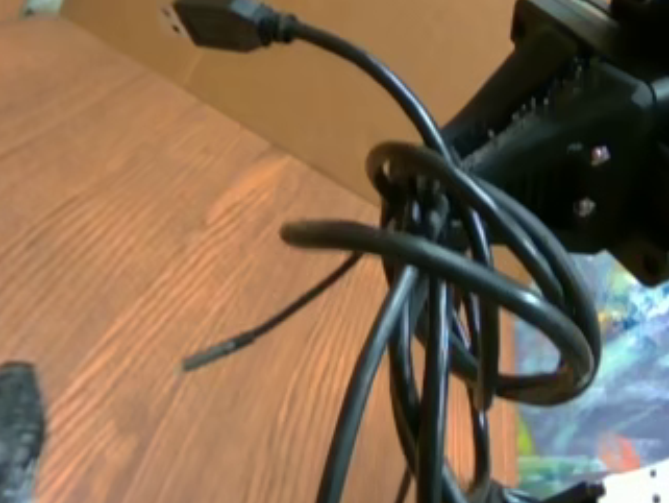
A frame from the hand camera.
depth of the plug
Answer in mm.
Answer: 179
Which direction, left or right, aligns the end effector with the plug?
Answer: left
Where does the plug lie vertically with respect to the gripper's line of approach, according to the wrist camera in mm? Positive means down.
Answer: -27
